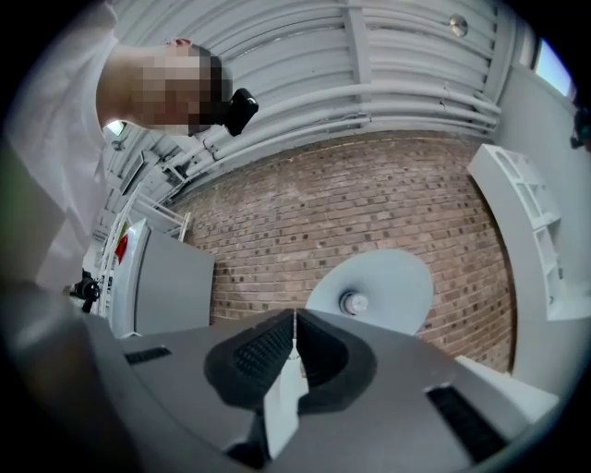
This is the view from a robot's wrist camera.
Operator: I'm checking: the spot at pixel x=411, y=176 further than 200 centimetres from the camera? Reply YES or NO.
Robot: NO
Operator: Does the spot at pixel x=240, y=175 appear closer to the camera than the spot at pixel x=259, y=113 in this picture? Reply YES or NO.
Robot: NO
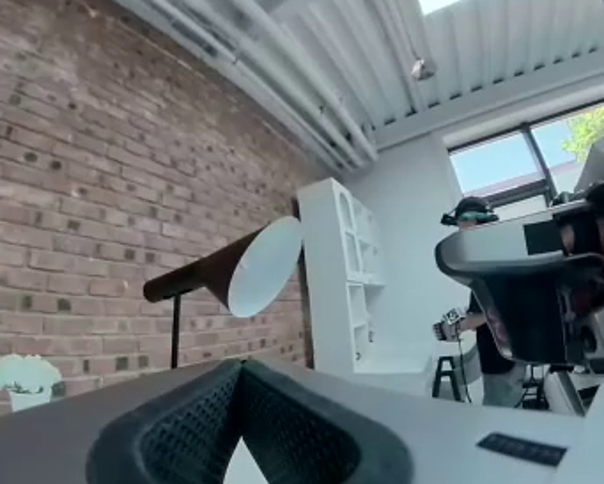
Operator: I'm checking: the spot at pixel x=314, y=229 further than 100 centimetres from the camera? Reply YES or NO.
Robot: YES
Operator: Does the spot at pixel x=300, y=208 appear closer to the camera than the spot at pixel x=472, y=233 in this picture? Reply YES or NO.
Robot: NO
